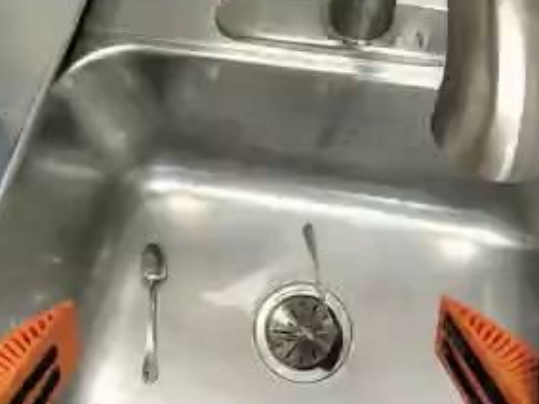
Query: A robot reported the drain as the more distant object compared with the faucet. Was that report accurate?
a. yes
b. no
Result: a
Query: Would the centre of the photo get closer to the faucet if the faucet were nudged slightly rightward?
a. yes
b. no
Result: b
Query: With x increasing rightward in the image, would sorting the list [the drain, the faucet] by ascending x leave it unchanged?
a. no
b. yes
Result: b
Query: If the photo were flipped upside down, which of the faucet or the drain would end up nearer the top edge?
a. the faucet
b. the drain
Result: b
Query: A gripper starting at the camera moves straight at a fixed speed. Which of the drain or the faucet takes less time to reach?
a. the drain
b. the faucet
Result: b
